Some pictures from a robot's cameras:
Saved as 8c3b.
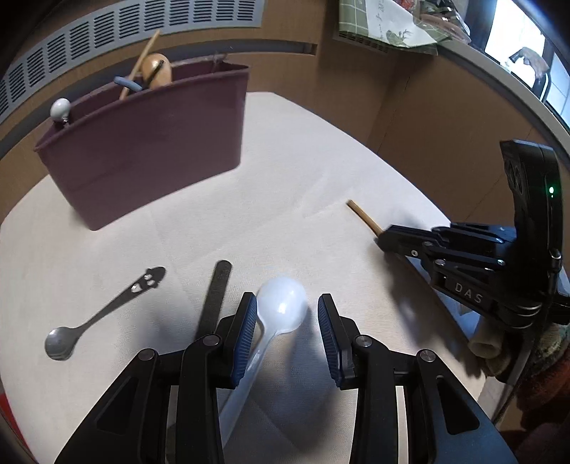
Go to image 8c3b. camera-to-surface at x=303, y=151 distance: 10 inches
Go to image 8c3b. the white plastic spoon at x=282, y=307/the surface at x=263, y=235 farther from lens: the surface at x=263, y=235
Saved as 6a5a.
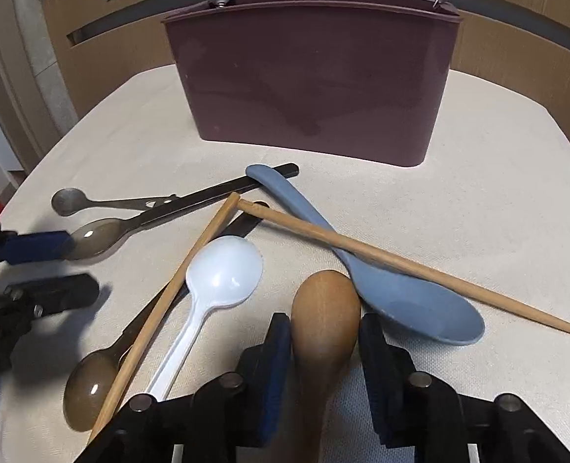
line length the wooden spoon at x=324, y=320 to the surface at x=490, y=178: 6 inches
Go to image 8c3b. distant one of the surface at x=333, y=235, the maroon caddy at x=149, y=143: the surface at x=333, y=235
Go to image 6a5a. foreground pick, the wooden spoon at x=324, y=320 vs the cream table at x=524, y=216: the wooden spoon
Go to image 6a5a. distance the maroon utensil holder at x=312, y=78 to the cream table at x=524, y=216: 6 inches
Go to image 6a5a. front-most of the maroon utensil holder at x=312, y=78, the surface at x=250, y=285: the surface at x=250, y=285
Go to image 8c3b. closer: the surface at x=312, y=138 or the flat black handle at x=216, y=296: the flat black handle at x=216, y=296
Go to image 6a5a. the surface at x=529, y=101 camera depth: 10 inches
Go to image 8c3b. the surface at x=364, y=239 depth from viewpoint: 8 inches
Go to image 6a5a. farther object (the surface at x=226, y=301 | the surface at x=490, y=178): the surface at x=490, y=178
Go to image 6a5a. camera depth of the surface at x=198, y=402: 3 inches
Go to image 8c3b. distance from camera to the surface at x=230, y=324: 4 inches
